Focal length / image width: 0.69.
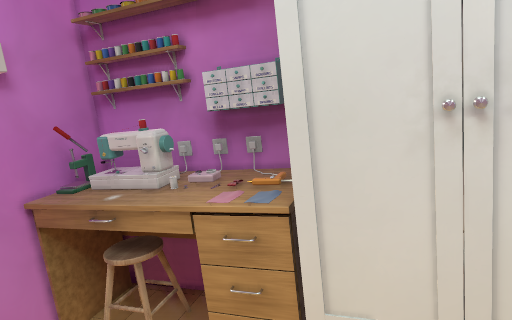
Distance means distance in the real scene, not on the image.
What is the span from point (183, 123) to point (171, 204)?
67.6cm

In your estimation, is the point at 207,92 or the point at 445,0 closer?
the point at 445,0

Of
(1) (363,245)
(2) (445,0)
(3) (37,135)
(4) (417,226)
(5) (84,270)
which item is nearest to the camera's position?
(2) (445,0)

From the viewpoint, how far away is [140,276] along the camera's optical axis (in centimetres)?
169.4

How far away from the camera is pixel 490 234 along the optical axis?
39.71 inches

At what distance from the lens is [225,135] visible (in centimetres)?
188.8

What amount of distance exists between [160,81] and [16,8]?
2.449 ft

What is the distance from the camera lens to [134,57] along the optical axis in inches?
76.32

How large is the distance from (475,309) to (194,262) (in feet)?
4.93

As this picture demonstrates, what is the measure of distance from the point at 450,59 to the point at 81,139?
1891mm

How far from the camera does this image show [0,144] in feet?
5.37

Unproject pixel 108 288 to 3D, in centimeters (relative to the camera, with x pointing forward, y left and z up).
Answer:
(176.8, 73.1, -63.7)

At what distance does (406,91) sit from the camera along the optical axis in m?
1.01

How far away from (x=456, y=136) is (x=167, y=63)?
146.1 cm

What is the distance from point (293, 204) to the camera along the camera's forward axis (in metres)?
1.27

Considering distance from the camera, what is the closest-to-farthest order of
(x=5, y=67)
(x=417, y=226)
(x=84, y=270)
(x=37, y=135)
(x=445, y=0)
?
(x=445, y=0) < (x=417, y=226) < (x=5, y=67) < (x=37, y=135) < (x=84, y=270)

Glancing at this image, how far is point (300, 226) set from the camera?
1212mm

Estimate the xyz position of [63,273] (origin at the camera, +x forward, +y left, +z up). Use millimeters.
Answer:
(1863, 1006, -593)

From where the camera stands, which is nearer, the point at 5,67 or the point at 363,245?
the point at 363,245

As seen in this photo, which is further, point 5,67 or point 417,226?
point 5,67

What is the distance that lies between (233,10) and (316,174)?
3.291ft

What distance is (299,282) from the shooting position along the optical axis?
1319mm

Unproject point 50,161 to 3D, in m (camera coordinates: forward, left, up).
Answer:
(1.869, 1.077, -0.008)
